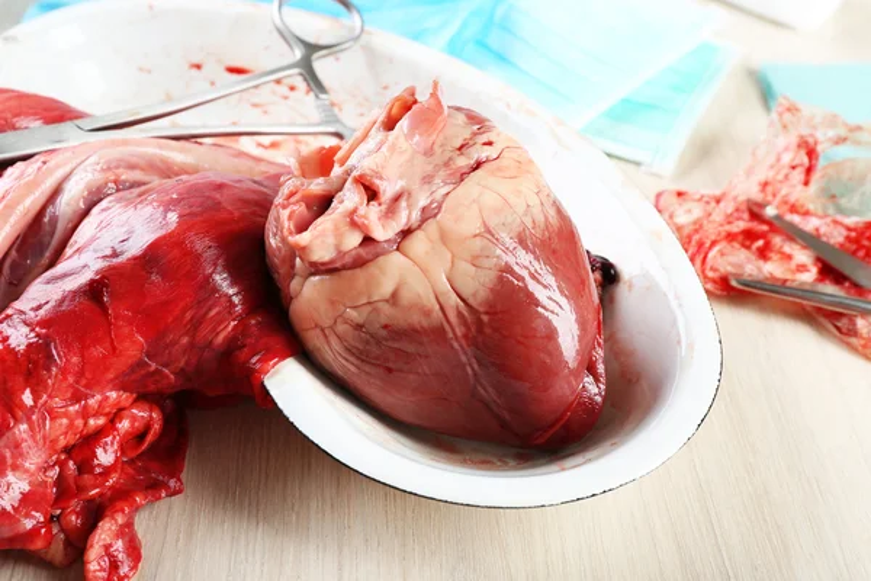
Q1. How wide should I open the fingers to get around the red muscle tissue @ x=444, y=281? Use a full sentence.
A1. For the red muscle tissue @ x=444, y=281, the width is 3.6 inches.

